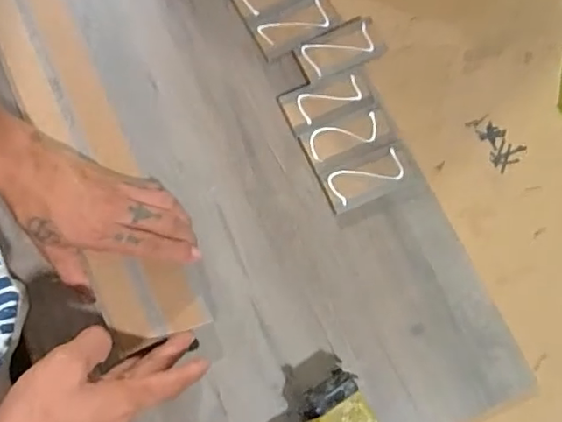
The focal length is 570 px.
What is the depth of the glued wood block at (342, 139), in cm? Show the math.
Opposite edges: (305, 153), (389, 121)
Physical size ≈ 7.9 cm
Size in the image = sqrt((389 - 305)^2 + (153 - 121)^2) = 90 px
Depth = focal length * physical size / size in the image = 570 * 7.9 / 90 = 50.0 cm
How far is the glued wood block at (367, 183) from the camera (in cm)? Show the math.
Opposite edges: (326, 195), (411, 160)
Physical size ≈ 8.1 cm
Size in the image = sqrt((411 - 326)^2 + (195 - 160)^2) = 92 px
Depth = focal length * physical size / size in the image = 570 * 8.1 / 92 = 50.2 cm
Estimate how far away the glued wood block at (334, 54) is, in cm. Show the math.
Opposite edges: (302, 68), (374, 33)
Physical size ≈ 7.5 cm
Size in the image = sqrt((374 - 302)^2 + (68 - 33)^2) = 80 px
Depth = focal length * physical size / size in the image = 570 * 7.5 / 80 = 53.4 cm
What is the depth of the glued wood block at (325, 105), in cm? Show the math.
Opposite edges: (285, 116), (367, 80)
Physical size ≈ 8.1 cm
Size in the image = sqrt((367 - 285)^2 + (116 - 80)^2) = 90 px
Depth = focal length * physical size / size in the image = 570 * 8.1 / 90 = 51.3 cm
